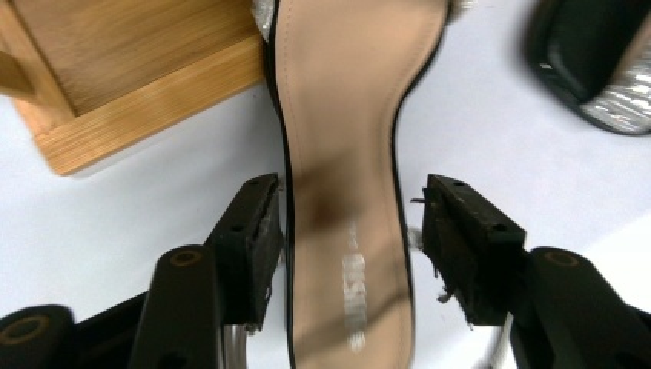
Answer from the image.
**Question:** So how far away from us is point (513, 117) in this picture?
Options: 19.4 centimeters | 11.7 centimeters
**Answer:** 19.4 centimeters

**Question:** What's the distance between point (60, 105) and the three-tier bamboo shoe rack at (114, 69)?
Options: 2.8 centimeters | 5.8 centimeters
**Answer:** 2.8 centimeters

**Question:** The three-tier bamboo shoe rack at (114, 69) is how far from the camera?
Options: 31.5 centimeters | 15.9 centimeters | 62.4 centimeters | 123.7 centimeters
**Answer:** 15.9 centimeters

